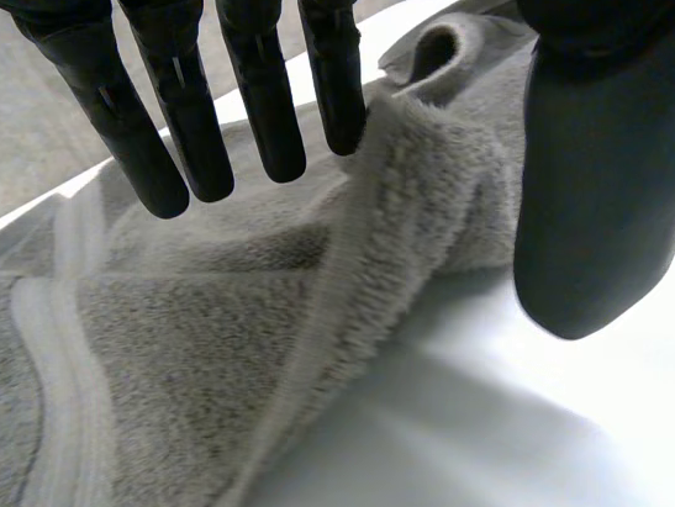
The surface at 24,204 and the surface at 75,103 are 15 cm apart.
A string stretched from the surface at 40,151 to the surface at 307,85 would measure 37 cm.
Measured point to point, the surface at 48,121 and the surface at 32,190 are 9 cm apart.
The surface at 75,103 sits 65 cm from the camera.
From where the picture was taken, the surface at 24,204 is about 64 cm away.
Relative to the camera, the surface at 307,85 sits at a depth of 68 cm.
